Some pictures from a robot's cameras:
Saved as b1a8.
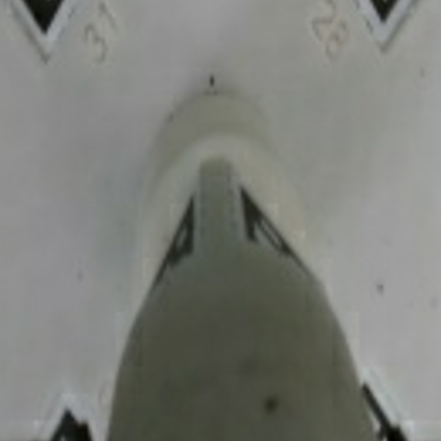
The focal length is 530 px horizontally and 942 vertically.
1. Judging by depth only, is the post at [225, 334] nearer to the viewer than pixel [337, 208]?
yes
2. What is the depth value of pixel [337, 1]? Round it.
~0.14 m
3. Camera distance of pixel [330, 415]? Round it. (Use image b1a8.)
~0.07 m
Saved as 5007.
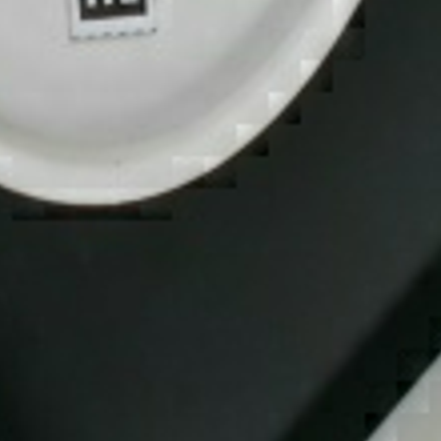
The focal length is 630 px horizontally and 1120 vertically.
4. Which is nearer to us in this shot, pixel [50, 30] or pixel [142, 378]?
pixel [50, 30]
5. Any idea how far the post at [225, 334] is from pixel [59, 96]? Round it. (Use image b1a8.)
~0.08 m
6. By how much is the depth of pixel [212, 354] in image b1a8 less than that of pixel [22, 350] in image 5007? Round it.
0.14 m
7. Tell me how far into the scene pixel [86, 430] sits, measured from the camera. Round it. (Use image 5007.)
~0.21 m
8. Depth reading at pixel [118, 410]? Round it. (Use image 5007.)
~0.21 m
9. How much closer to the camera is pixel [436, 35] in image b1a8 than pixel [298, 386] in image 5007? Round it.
0.07 m
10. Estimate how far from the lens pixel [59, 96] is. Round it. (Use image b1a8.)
~0.14 m
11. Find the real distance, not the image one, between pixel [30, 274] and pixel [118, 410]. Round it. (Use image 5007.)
~0.04 m
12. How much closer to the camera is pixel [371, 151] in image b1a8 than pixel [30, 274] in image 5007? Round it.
0.05 m
